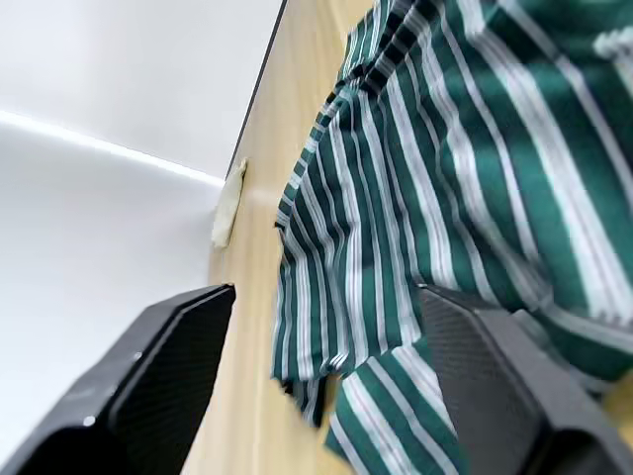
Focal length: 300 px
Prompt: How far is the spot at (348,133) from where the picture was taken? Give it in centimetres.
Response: 20.6 centimetres

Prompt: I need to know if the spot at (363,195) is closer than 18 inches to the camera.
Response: yes

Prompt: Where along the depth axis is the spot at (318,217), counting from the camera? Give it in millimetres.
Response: 225 millimetres

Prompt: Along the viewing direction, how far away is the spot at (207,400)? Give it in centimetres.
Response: 8.3 centimetres

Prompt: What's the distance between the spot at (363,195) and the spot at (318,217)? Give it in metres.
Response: 0.046 metres

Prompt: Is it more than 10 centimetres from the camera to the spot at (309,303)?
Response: yes

